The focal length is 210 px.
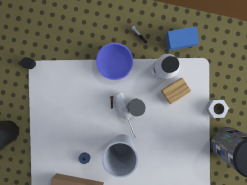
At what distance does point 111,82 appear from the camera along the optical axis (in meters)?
0.486

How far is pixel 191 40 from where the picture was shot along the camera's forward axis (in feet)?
1.460

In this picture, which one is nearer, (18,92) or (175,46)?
(175,46)

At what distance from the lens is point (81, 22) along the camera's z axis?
0.487 meters

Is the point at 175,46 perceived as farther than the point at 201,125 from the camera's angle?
No

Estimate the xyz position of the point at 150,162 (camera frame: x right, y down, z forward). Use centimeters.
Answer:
(6.1, 16.1, 48.7)

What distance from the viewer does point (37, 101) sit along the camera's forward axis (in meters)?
0.493

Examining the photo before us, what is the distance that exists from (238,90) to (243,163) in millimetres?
176

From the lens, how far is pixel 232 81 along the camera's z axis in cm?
47.8

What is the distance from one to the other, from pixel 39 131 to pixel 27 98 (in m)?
0.080

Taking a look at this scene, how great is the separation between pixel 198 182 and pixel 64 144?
1.057 ft

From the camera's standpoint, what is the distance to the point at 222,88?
47.9cm

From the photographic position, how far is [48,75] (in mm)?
490

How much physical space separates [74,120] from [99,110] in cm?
6.1

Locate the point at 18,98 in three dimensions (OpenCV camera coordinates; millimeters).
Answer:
(-243, 14, 496)

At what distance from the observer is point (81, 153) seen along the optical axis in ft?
1.588

